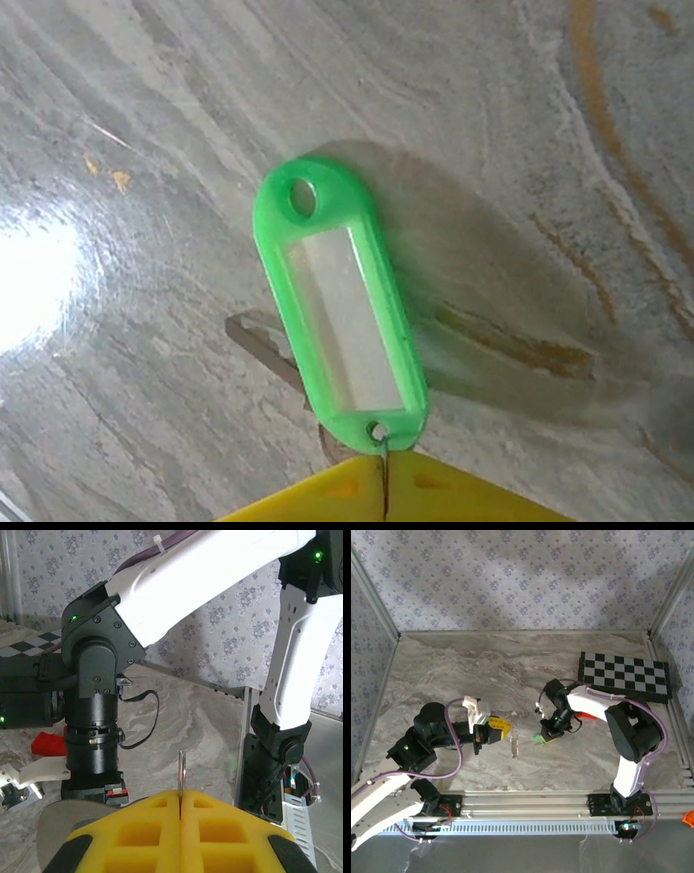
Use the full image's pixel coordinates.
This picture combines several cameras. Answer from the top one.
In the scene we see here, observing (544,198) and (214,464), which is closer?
(544,198)

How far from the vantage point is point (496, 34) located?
0.069 meters

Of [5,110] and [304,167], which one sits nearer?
[304,167]

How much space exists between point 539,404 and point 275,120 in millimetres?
59

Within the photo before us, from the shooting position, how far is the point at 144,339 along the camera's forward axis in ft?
0.439

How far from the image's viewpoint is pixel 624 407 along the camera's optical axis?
82mm

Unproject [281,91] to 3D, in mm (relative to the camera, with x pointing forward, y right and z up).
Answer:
(88, -10, 25)

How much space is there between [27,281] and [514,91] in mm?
127

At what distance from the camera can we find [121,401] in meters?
0.151

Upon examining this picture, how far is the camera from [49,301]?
147 millimetres

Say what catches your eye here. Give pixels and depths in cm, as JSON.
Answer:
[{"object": "green key tag", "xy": [340, 301], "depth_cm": 9.2}]

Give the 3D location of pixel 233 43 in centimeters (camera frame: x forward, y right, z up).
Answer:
(8.8, -1.7, 3.2)

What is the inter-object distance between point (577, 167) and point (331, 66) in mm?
35

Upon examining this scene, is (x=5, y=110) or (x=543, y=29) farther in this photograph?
(x=5, y=110)

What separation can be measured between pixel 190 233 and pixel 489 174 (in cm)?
5.8

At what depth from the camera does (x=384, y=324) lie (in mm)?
89

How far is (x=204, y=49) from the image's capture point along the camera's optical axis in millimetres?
91

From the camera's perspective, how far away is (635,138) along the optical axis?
6.7cm
